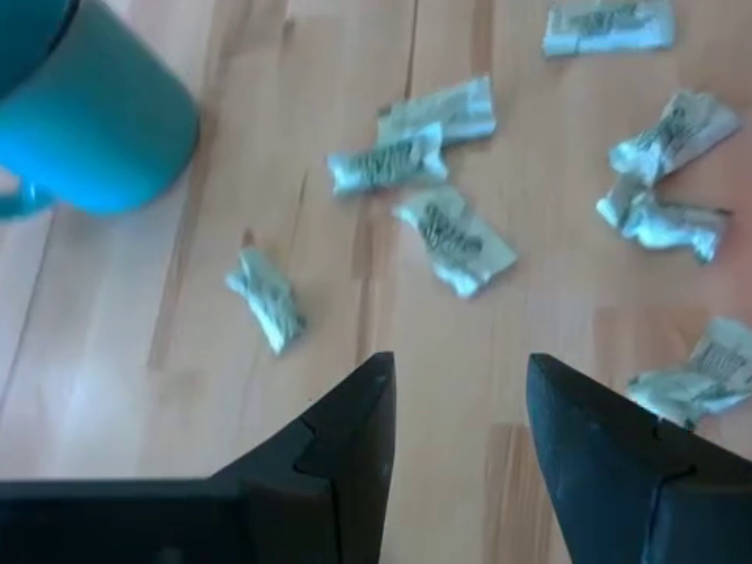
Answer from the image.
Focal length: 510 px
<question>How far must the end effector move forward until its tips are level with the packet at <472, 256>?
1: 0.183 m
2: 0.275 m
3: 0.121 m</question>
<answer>3</answer>
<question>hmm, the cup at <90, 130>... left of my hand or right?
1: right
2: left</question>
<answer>2</answer>
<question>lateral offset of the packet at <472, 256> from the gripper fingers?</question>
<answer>right by 0.014 m</answer>
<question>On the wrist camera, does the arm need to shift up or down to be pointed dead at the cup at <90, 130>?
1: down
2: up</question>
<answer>2</answer>
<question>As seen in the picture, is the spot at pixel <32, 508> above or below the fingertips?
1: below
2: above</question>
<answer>1</answer>
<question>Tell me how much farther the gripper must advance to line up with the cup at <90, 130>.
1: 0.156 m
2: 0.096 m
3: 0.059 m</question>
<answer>1</answer>
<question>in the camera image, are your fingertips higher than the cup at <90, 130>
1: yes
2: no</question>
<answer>2</answer>
